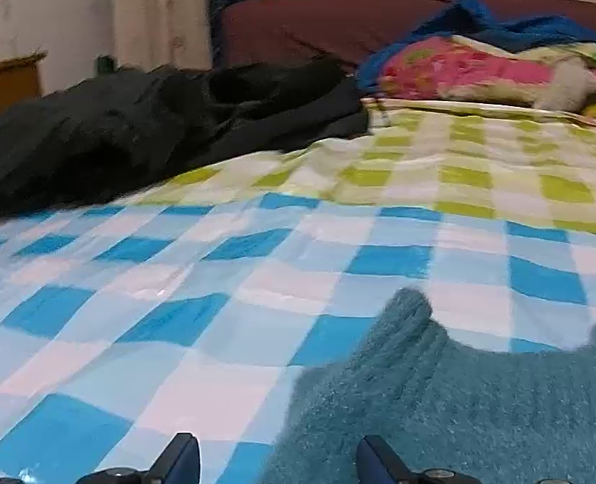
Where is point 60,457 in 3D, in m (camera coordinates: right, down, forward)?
(-0.104, 0.092, 0.204)

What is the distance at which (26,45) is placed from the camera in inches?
68.35

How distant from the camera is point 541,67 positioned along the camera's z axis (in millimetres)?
1425

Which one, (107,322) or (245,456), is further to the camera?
(107,322)

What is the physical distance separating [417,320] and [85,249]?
343 millimetres

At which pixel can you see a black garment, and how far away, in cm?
(128,141), 57.1 cm

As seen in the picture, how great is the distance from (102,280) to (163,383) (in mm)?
158

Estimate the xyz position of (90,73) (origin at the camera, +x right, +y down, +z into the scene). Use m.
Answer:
(-0.870, -0.749, 2.107)

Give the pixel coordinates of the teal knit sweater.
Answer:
(594, 435)

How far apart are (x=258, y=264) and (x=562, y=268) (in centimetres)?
21.7

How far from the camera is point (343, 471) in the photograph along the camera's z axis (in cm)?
13.8

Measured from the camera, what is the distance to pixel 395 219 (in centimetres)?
44.1

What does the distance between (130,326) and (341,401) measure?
0.19 m

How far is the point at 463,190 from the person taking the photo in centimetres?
51.1

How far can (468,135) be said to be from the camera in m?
0.78

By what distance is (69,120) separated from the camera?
0.57 m

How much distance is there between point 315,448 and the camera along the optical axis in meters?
0.14

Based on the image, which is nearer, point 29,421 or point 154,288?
point 29,421

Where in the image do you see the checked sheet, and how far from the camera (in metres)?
[56,342], 0.302 metres

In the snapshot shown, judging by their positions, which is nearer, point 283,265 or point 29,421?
point 29,421
